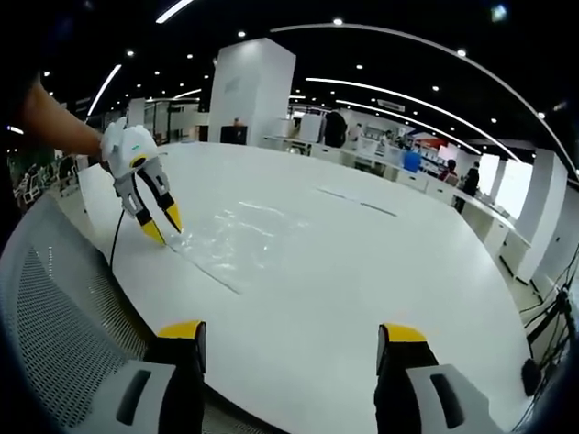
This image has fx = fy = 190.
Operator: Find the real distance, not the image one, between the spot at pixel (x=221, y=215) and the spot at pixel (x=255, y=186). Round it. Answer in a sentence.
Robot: I'd say 21 centimeters.
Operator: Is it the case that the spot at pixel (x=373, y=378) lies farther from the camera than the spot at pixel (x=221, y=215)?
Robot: No.
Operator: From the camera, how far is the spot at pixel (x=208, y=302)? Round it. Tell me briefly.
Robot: About 20 centimeters from the camera.
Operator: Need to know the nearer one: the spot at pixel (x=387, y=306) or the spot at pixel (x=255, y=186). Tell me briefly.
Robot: Should be the spot at pixel (x=387, y=306).
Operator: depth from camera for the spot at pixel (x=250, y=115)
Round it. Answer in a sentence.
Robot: The depth is 265 centimeters.
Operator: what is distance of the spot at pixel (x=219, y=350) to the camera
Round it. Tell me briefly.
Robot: Estimated at 15 centimeters.
